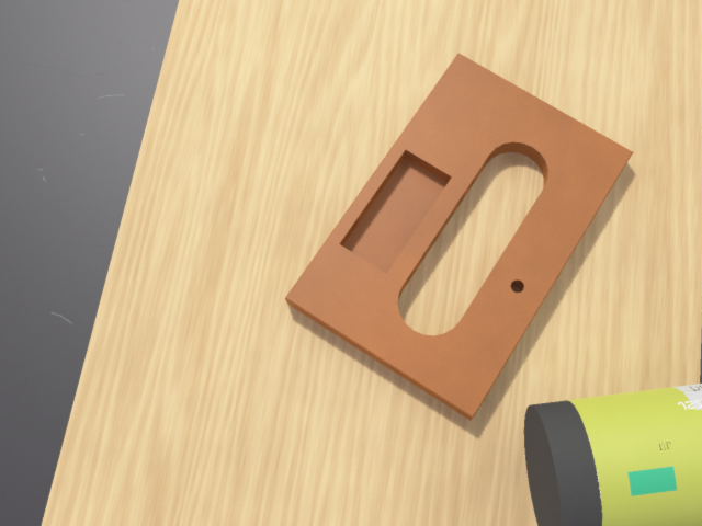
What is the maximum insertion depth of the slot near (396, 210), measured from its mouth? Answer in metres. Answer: About 0.008m
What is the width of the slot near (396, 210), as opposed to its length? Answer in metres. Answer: About 0.026m
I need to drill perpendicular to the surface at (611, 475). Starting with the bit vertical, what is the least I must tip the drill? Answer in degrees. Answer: About 3°
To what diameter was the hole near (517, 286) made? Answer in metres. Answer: About 0.006m
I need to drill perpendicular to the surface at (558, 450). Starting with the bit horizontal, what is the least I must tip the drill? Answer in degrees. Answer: About 72°
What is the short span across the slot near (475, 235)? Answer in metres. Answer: About 0.030m
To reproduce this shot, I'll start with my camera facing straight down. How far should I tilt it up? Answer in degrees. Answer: About 17°
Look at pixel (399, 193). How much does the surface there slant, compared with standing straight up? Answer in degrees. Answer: About 90°
